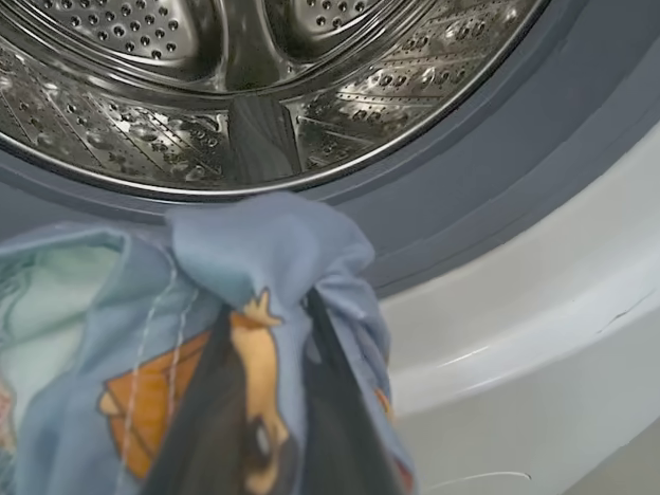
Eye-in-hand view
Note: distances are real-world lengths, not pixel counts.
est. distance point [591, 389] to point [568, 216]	130 millimeters
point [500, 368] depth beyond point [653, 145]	69 millimeters
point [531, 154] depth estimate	189 millimeters
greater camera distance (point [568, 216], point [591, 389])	point [591, 389]
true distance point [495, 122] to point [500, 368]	119 millimeters
